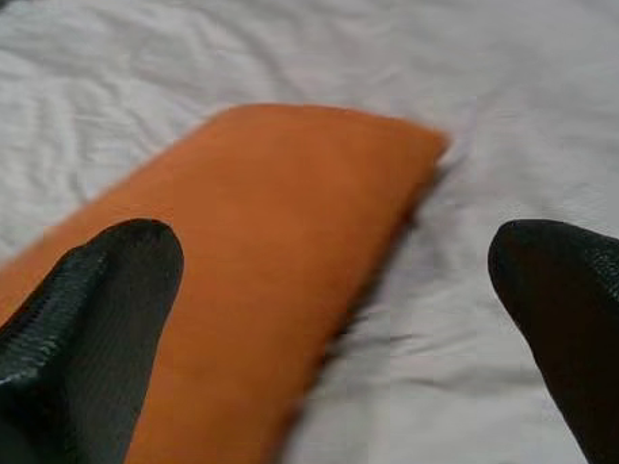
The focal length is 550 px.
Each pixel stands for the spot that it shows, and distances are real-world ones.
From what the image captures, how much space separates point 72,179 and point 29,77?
0.323 meters

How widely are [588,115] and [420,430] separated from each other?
0.335 m

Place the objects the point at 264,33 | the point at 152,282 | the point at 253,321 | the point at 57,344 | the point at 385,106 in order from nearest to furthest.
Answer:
the point at 57,344 < the point at 152,282 < the point at 253,321 < the point at 385,106 < the point at 264,33

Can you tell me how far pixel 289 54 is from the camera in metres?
0.700

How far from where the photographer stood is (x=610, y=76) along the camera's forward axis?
50.5cm

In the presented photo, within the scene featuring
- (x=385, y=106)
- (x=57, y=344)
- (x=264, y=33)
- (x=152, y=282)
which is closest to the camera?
(x=57, y=344)

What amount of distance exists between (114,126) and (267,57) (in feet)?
0.699

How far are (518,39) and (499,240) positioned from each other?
21.79 inches

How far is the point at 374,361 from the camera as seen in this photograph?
0.327 meters

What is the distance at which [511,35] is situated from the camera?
1.951 feet

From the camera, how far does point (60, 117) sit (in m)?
0.722

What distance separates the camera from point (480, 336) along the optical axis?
31.0 cm

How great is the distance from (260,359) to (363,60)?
470 millimetres

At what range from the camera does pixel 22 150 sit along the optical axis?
68.3cm

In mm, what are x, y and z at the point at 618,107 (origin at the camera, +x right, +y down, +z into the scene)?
(267, -108, 474)

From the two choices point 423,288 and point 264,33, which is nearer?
point 423,288

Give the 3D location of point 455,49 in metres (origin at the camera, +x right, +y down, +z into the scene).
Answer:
(0.164, -0.204, 0.607)

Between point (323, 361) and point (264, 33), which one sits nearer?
point (323, 361)

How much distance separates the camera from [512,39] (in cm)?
58.8

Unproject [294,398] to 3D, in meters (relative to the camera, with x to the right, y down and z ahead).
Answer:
(-0.008, 0.084, 0.284)

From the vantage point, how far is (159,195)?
13.80 inches

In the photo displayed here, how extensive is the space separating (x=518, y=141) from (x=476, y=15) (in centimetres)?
24.6

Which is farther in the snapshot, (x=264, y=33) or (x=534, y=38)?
(x=264, y=33)
